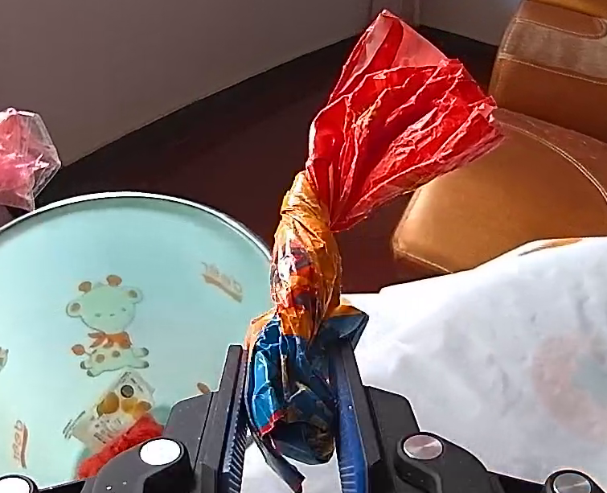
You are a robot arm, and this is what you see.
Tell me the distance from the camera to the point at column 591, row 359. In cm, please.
21.9
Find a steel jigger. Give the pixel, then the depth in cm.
not in frame
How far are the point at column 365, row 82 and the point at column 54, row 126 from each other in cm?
125.3
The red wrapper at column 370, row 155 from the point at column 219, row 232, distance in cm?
18.0
